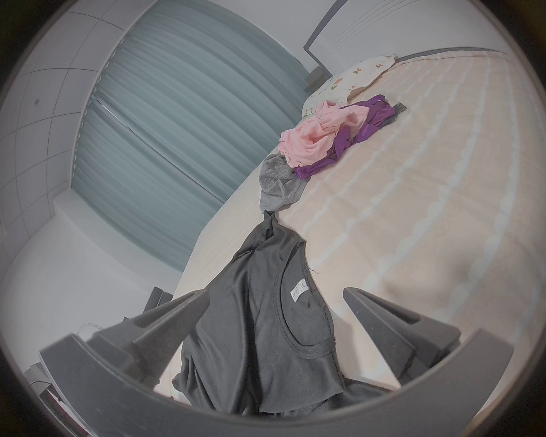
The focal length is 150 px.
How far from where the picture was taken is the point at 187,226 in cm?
184.3

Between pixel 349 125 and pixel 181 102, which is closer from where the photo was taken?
pixel 349 125

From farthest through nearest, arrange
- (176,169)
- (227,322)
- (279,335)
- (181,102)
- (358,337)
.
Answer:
(176,169) > (181,102) > (227,322) > (279,335) > (358,337)

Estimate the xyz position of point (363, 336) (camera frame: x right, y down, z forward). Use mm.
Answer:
(90, 116, 106)

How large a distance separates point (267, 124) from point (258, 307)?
5.124 ft

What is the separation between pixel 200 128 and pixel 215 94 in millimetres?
375

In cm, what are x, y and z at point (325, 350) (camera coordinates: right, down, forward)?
(5.6, 13.8, 11.8)

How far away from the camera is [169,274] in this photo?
6.849 ft

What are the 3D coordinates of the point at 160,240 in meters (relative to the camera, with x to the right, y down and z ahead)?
(-1.715, 0.334, 1.909)

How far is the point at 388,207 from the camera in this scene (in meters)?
0.17

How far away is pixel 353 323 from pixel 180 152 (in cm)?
184.5

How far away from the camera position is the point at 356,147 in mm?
298

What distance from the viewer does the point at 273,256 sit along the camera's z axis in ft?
0.95

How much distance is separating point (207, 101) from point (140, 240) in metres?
2.22

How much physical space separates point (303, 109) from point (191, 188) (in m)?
1.42

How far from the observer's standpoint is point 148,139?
121.4 cm

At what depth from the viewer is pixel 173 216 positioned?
1737 millimetres

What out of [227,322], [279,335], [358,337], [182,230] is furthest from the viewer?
[182,230]

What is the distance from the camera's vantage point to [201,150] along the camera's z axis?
1.39 m

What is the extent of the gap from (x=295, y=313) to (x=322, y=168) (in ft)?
1.08

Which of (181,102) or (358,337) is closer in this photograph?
(358,337)

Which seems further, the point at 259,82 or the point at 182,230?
the point at 182,230

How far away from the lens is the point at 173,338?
5.0 cm
